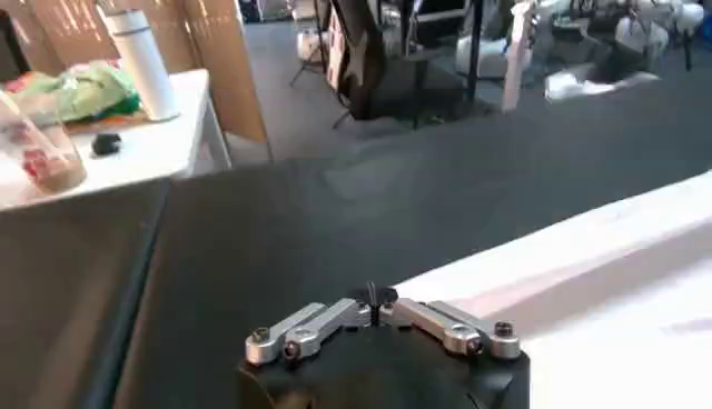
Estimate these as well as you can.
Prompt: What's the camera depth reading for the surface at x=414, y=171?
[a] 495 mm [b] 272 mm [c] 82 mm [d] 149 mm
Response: a

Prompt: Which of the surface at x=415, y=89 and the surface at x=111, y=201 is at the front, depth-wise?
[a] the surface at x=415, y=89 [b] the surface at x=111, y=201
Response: b

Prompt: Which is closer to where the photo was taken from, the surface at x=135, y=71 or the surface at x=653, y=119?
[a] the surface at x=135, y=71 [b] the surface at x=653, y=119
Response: b

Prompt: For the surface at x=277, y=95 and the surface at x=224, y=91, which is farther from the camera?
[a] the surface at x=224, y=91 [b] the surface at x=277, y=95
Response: b

